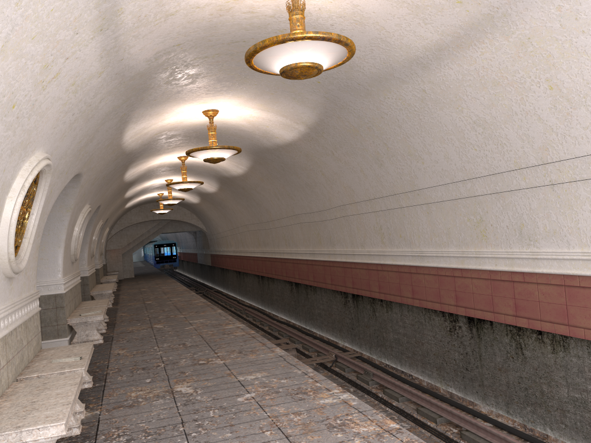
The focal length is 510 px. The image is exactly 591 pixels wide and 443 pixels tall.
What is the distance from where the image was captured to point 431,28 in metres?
5.22

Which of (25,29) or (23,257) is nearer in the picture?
(25,29)

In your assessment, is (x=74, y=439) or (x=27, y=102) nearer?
(x=27, y=102)

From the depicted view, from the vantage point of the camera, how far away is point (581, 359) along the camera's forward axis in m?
5.56

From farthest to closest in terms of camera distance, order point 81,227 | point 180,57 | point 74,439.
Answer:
point 81,227
point 180,57
point 74,439

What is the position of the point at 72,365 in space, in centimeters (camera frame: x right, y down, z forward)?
(-229, 148, 525)

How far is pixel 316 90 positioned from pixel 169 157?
7.04m

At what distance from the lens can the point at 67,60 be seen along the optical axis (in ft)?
13.0

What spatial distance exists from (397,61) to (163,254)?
41605mm

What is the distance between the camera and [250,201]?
656 inches

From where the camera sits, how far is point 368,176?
904 centimetres

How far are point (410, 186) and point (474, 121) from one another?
2.12 meters

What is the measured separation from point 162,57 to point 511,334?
545 centimetres

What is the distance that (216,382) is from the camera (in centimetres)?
599

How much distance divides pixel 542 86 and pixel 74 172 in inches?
235

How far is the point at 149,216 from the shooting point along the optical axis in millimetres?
27371

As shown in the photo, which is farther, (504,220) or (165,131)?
(165,131)

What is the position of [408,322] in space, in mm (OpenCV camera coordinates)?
(1990, 1777, 8979)

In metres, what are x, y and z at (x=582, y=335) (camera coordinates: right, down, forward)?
(3.03, 1.21, 5.41)

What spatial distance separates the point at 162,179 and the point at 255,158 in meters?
6.56

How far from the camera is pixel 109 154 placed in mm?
8809

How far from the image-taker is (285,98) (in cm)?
827

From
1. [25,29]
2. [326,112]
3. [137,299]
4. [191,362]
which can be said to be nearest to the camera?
[25,29]
